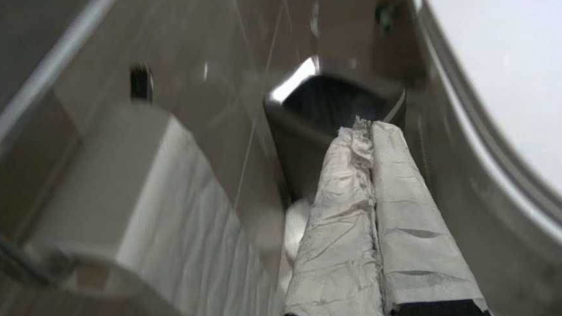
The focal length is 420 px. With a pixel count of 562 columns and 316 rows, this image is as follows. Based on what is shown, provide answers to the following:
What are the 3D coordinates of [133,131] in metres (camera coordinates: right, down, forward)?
(-0.089, -0.016, 0.268)

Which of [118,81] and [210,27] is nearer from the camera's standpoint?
[118,81]

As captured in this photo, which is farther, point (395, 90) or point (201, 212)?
point (395, 90)

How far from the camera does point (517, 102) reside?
42.8cm

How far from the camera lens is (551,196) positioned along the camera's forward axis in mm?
364

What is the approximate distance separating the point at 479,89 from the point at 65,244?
0.42m

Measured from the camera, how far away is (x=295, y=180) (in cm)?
86.0

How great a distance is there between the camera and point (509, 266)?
0.48m

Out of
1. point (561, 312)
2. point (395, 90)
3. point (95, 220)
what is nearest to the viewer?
point (95, 220)

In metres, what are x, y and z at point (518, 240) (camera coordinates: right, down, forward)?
(0.255, 0.088, 0.419)

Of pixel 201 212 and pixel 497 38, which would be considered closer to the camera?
pixel 201 212

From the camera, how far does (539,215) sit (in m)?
0.38

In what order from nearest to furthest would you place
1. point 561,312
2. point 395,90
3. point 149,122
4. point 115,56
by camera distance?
1. point 149,122
2. point 115,56
3. point 561,312
4. point 395,90

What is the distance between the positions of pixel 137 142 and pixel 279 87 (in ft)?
1.75

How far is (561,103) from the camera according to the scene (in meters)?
0.41

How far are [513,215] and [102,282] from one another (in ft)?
1.25

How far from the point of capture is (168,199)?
0.881 ft

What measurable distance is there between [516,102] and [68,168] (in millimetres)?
430

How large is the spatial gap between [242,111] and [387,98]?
24.8 cm

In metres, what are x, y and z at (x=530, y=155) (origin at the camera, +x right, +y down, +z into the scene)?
(0.246, -0.003, 0.387)

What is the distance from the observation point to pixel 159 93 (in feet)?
1.45

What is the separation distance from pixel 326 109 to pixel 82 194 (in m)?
0.65

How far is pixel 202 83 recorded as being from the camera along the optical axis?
551 mm
